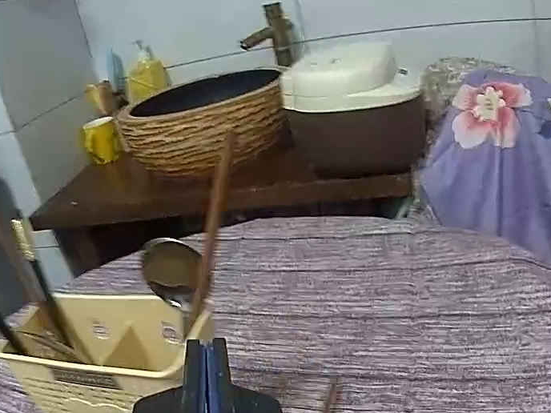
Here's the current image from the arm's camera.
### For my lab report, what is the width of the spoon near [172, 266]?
1.5 inches

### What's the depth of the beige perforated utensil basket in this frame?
13.6 inches

